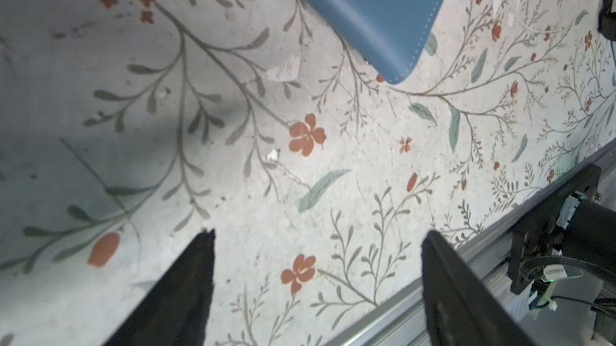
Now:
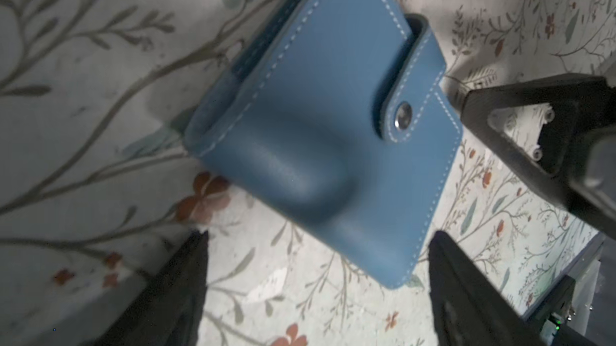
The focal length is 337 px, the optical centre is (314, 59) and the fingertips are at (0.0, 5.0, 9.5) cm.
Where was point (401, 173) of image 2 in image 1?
out of view
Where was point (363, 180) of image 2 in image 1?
out of view
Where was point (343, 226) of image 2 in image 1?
[341, 3]
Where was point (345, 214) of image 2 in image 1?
out of view
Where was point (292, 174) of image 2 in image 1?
out of view
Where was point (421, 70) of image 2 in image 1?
out of view
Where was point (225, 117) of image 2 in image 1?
out of view
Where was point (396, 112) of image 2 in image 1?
out of view
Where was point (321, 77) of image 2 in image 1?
out of view
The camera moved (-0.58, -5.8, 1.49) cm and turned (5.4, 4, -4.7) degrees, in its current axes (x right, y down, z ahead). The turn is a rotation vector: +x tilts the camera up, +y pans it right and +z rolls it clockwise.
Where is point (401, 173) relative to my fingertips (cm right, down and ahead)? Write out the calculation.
Match in image 1: out of view, so can't triangulate
Estimated depth ≈ 12.0 cm
Right of the camera ≈ 3.1 cm
Down from the camera ≈ 3.8 cm
Offset = (right, down, depth) − fingertips = (3.1, 3.8, 12.0) − (0.0, 5.0, 9.5) = (3.1, -1.2, 2.5) cm
Between the fingers? no
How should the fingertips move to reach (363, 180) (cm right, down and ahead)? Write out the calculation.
Match in image 1: out of view, so can't triangulate
Estimated depth ≈ 10.6 cm
Right of the camera ≈ 1.5 cm
Down from the camera ≈ 3.6 cm
Offset = (right, down, depth) − fingertips = (1.5, 3.6, 10.6) − (0.0, 5.0, 9.5) = (1.5, -1.4, 1.1) cm
Between the fingers? no
